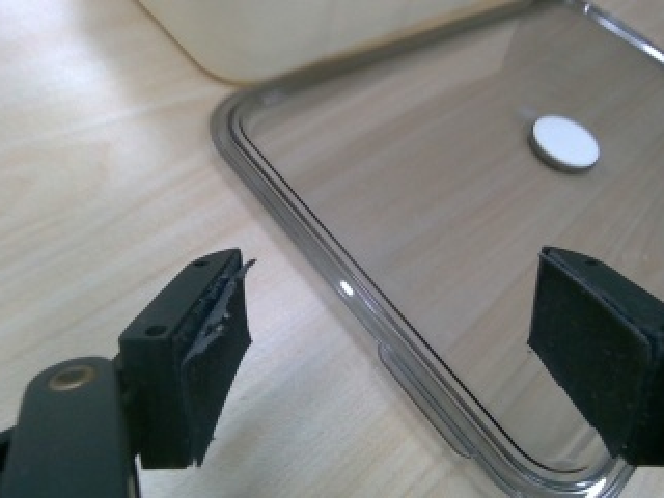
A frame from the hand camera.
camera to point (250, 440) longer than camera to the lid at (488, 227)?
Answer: no
